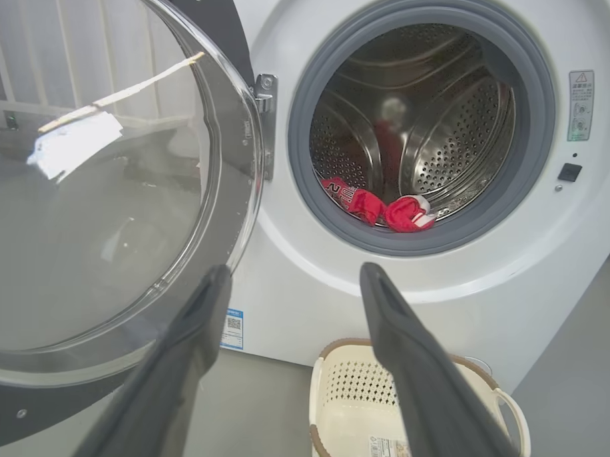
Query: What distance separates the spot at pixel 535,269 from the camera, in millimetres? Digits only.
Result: 461
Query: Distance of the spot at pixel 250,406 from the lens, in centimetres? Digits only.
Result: 57
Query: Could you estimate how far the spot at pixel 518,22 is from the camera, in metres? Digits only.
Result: 0.36
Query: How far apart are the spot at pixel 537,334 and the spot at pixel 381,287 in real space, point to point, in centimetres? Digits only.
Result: 57
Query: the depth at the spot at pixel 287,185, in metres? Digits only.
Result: 0.49
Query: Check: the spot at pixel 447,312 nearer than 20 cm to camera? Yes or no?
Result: no
